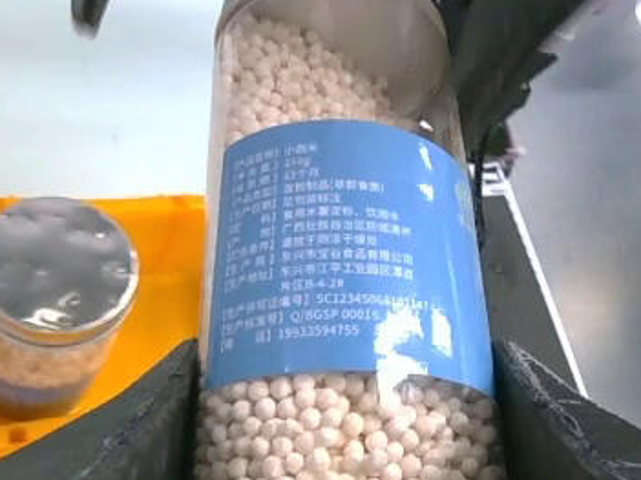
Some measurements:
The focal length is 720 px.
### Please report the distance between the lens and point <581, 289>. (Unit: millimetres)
611 mm

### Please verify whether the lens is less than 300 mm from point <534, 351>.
no

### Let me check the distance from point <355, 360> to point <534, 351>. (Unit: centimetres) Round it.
47 cm

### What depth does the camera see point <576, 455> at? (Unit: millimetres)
90 mm

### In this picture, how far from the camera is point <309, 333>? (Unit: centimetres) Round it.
11 cm

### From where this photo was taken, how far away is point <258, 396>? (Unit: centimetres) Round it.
11 cm

